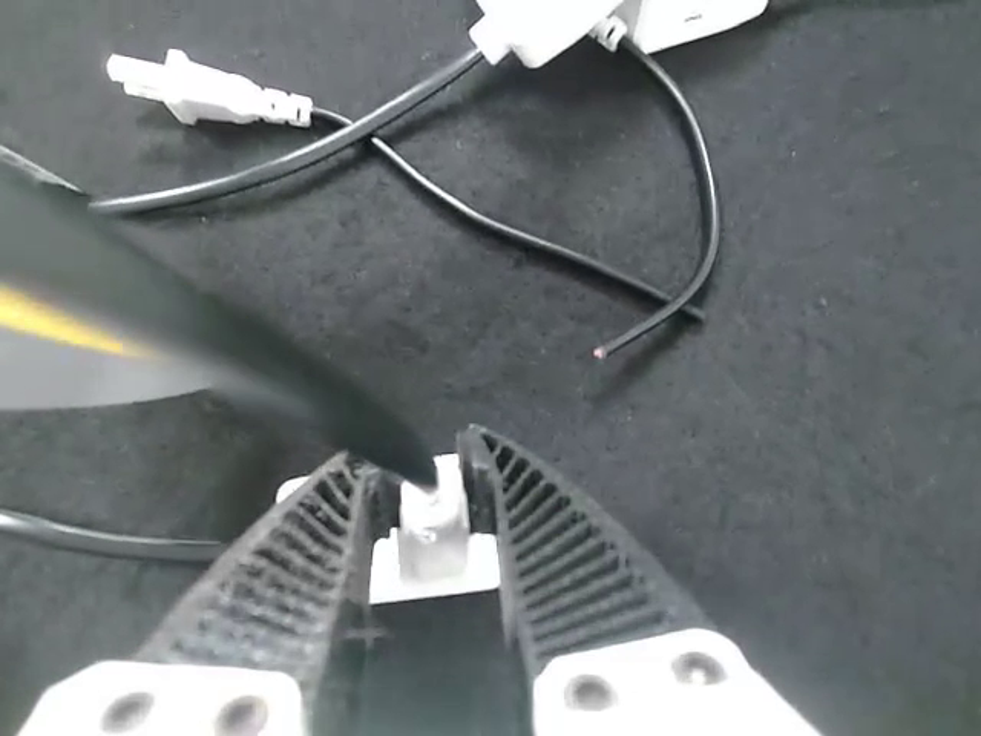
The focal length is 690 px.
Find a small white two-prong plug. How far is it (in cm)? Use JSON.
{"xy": [223, 95], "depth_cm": 19.5}
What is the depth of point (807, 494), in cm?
17.2
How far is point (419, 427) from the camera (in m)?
0.177
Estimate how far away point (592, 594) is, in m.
0.090
